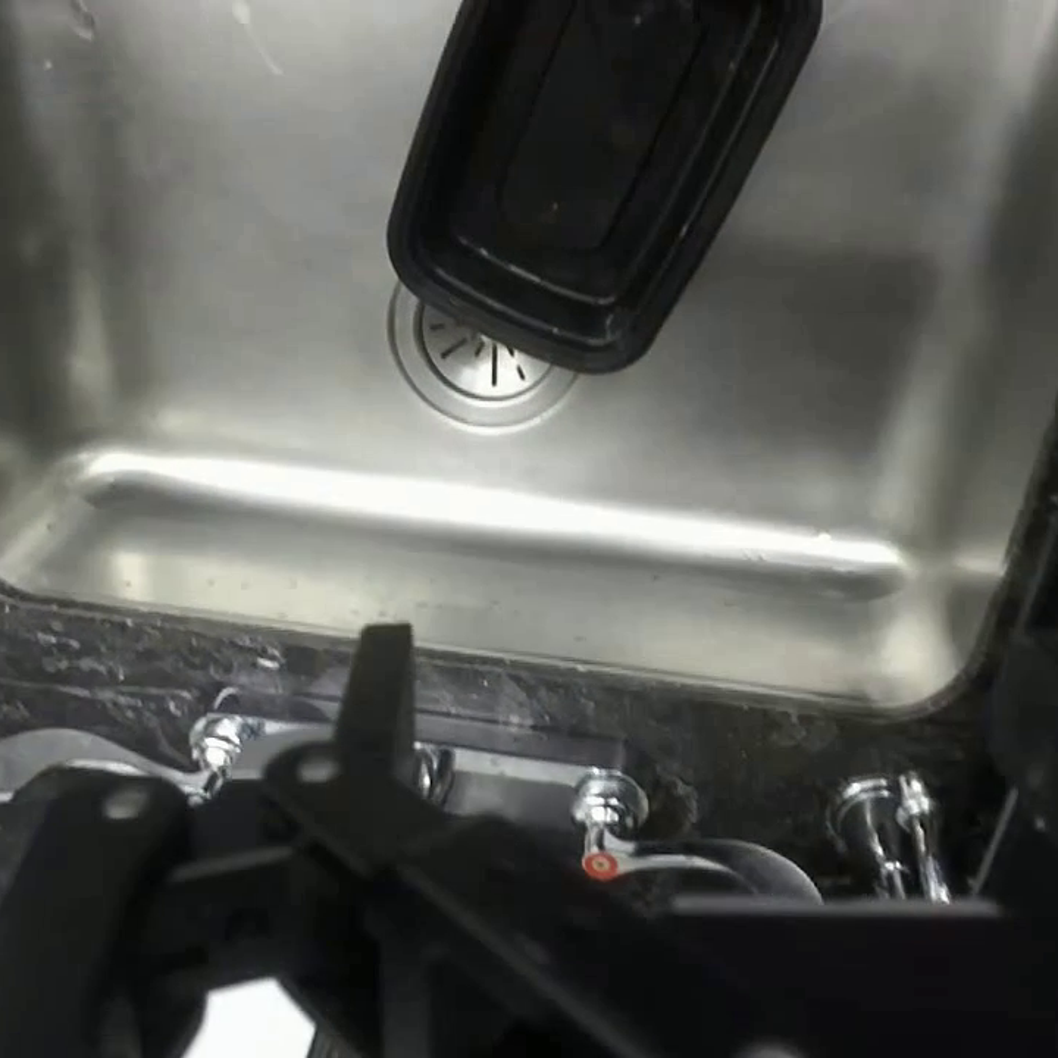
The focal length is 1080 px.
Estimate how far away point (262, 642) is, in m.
0.601
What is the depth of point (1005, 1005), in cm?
8.5
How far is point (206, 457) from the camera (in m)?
0.693
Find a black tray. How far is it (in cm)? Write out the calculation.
Position in the image: (603, 108)
Edges: (439, 66), (731, 205)
Apparent size = sqrt((731 - 439)^2 + (205 - 66)^2) = 323 px
True size ≈ 16.3 cm
Depth = focal length * true size / apparent size = 1080 * 16.3 / 323 = 54.5 cm
